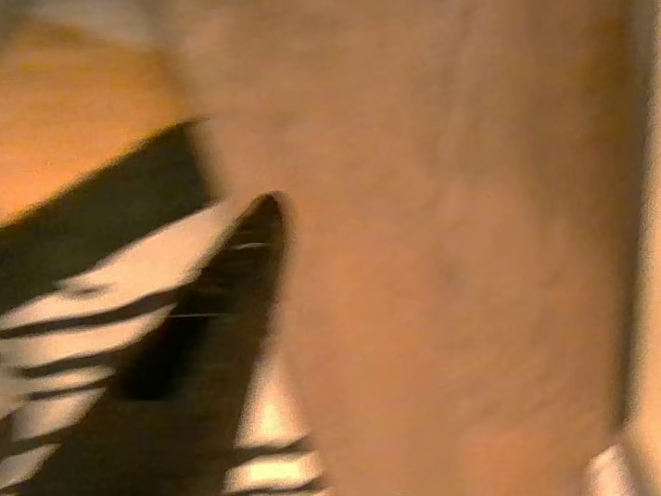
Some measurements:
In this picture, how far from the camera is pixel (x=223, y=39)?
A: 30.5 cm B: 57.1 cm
B
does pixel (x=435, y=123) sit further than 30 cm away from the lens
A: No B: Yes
B
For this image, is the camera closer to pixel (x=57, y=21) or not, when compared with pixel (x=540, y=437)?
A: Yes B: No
A
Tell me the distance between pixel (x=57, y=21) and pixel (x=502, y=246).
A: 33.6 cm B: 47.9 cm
B
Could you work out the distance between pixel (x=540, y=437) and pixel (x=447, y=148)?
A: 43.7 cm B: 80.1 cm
A
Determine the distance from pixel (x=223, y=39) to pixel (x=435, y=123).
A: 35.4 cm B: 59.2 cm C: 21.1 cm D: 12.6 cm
C
